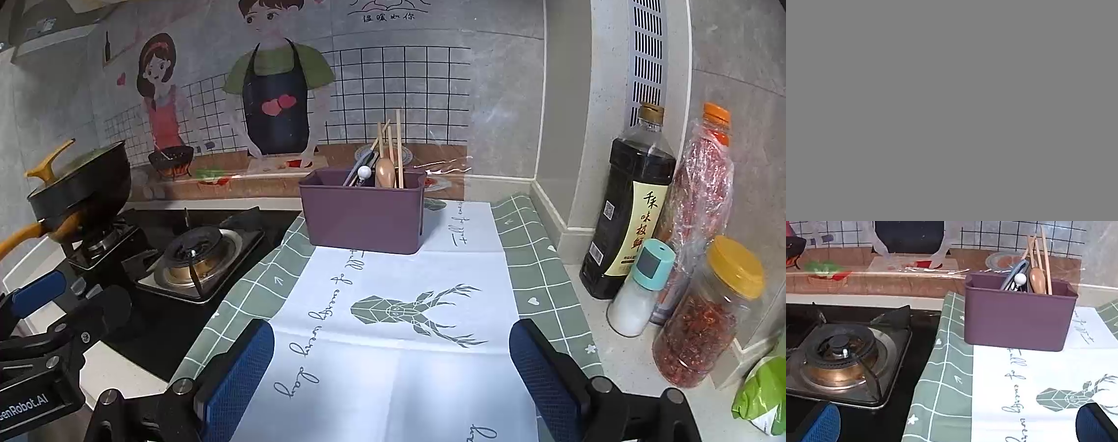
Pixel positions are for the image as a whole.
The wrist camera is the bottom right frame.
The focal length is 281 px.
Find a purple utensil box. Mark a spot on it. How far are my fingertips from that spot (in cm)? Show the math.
Where the fingertips would meet: at (956, 392), depth ≈ 13.1 cm
Purple utensil box: at (1020, 312), depth ≈ 44.6 cm
Ahead = object depth − fingertip depth = 44.6 − 13.1 = 31.5 cm
Right of the fingertips ≈ 10.3 cm
Down from the fingertips ≈ -4.7 cm
Straight-line distance = √(ahead² + right² + down²) = √(31.5² + 10.3² + (-4.7)²) = 33.5 cm
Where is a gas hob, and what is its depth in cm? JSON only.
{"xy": [839, 353], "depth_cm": 40.1}
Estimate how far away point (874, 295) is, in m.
0.654
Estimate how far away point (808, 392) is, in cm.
34.8
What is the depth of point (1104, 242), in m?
0.569
